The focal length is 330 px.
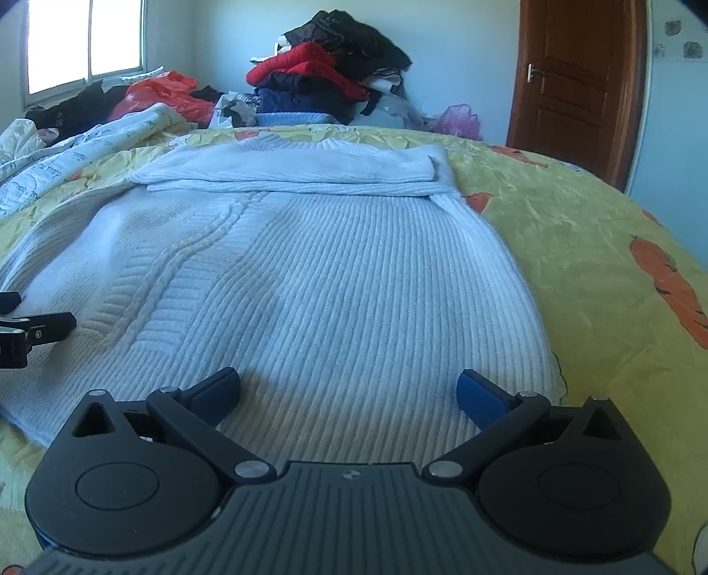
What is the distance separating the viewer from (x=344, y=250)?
0.743 feet

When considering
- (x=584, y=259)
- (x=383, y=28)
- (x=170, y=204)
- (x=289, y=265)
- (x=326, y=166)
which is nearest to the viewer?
(x=289, y=265)

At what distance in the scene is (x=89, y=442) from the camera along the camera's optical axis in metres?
0.05

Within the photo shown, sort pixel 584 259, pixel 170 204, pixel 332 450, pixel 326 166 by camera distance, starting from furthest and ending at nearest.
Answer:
pixel 326 166, pixel 170 204, pixel 584 259, pixel 332 450

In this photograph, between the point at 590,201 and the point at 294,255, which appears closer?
the point at 294,255

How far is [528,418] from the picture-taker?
73 millimetres

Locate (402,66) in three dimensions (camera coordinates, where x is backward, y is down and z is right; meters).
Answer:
(-1.803, -1.552, 0.350)

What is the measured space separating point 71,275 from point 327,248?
21.7 centimetres

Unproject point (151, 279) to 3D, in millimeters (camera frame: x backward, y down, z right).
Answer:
(-187, -11, -130)

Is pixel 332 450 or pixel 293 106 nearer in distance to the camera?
pixel 332 450

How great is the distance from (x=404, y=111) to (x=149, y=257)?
1.86 m

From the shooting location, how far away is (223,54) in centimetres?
204.1

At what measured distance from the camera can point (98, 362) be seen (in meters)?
0.13

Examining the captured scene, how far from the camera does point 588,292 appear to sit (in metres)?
0.21

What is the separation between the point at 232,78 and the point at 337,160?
2606 mm

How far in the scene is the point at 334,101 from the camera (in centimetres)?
152.1

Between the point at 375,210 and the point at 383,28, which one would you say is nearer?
the point at 375,210

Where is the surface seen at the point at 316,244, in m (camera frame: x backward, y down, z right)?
(-0.234, -0.037, -0.024)

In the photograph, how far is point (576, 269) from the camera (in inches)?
9.21

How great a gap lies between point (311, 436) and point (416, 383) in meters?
0.05

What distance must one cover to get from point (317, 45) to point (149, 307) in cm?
181.8

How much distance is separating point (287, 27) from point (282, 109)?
1.14 metres

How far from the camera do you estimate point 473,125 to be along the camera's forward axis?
5.795 ft
